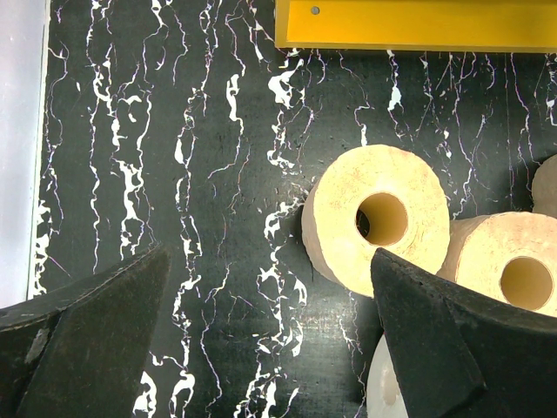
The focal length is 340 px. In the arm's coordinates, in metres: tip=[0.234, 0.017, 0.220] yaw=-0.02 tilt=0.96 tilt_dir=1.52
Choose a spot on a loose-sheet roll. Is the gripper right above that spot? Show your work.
Loose-sheet roll: pixel (384, 398)
Spot straight below the gripper: (262, 247)
Offset right in the image ≈ 0.108 m
Offset up in the image ≈ -0.131 m
Image right, in the arm's axes = (cos(yaw), sin(yaw)) = (cos(-0.02), sin(-0.02)) = (1.000, -0.020)
Image up, in the arm's axes = (-sin(yaw), cos(yaw)) = (0.020, 1.000)
Move = offset right · image right + offset up · image up = 0.108 · (1.000, -0.020) + (-0.131) · (0.020, 1.000) = (0.105, -0.133) m
Target = tip + move = (0.234, 0.017) + (0.105, -0.133) = (0.339, -0.116) m
Distance to move = √(0.105² + (-0.133)²) = 0.169 m
Lined up (within 0.02 m)? 0.169 ≥ 0.02, so no
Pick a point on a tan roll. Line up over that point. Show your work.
Tan roll: pixel (381, 180)
Spot straight below the gripper: (262, 247)
Offset right in the image ≈ 0.087 m
Offset up in the image ≈ 0.053 m
Image right, in the arm's axes = (cos(yaw), sin(yaw)) = (cos(-0.02), sin(-0.02)) = (1.000, -0.020)
Image up, in the arm's axes = (-sin(yaw), cos(yaw)) = (0.020, 1.000)
Move = offset right · image right + offset up · image up = 0.087 · (1.000, -0.020) + 0.053 · (0.020, 1.000) = (0.088, 0.051) m
Target = tip + move = (0.234, 0.017) + (0.088, 0.051) = (0.322, 0.068) m
Distance to move = √(0.088² + 0.051²) = 0.102 m
Already lined up (within 0.02 m)? 0.102 ≥ 0.02, so no
